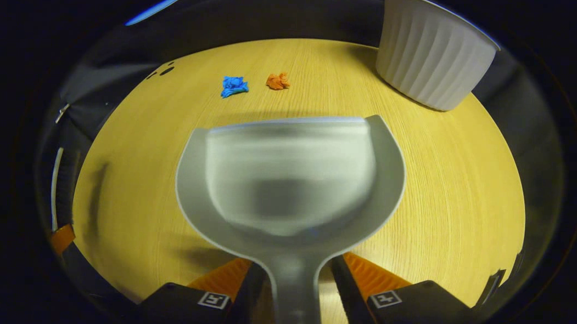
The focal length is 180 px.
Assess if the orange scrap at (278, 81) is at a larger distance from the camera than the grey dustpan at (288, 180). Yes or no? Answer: Yes
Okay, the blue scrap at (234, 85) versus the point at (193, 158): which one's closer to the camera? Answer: The point at (193, 158)
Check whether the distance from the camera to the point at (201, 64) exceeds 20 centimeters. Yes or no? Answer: Yes
